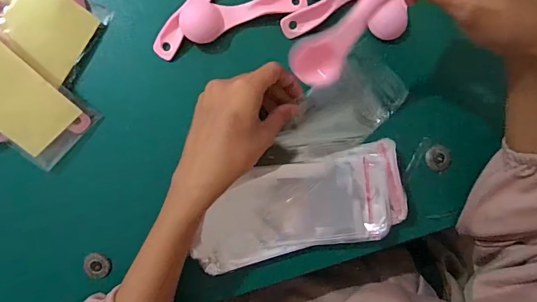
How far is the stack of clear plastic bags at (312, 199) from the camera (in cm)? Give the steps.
Edge pixels: (191, 249), (407, 201)
Physical span ≈ 20.5 cm
Apparent span = √((407 − 191)² + (249 − 201)²) = 221 px
Focal length ≈ 380 px
Distance = focal length × physical span / apparent span = 380 × 20.5 / 221 = 35.2 cm
